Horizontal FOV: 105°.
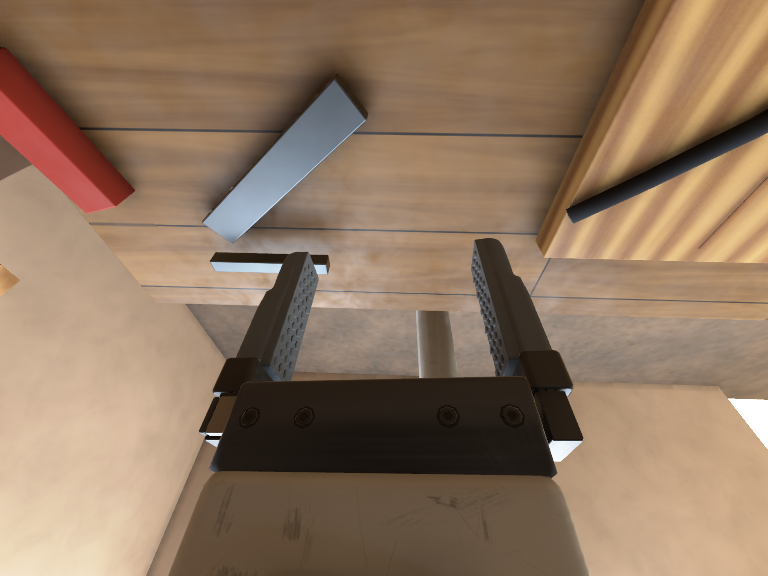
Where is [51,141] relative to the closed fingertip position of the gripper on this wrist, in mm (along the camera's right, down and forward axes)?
(-297, -117, 133)

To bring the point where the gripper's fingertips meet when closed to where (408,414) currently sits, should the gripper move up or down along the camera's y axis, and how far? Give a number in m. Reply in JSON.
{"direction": "down", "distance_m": 0.039}

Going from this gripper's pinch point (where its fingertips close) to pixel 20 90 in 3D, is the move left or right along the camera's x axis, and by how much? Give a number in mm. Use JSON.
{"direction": "left", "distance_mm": 305}

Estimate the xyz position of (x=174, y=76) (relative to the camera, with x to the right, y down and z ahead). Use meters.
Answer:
(-0.179, -0.180, 0.253)

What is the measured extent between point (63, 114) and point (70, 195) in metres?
0.075

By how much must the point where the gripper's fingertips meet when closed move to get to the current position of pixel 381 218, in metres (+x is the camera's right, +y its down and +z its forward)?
(-0.006, -0.069, 0.217)

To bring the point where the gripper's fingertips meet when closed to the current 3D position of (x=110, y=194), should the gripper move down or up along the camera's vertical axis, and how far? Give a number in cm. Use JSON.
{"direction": "up", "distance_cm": 8.4}

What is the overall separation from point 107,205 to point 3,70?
4.50 inches

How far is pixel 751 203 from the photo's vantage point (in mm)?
283

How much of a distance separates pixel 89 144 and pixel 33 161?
0.046 meters

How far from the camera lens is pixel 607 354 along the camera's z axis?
1.933 meters

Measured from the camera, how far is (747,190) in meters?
0.274

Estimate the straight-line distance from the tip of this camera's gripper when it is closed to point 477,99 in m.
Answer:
0.213

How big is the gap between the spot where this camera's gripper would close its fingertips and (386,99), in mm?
201

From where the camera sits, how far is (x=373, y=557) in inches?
1.89

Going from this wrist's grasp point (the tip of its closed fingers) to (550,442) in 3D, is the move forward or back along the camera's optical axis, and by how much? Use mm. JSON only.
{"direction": "back", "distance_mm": 61}

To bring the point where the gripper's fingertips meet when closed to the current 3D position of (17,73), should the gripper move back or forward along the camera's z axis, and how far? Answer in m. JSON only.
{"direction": "forward", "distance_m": 0.117}

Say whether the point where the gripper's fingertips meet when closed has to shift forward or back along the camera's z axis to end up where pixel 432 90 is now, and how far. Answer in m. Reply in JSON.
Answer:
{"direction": "forward", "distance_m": 0.124}

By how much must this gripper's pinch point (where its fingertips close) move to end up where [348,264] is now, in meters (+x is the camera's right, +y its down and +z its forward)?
(-0.051, -0.019, 0.271)

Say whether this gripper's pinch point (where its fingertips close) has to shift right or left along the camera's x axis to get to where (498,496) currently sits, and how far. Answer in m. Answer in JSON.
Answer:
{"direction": "right", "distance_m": 0.017}
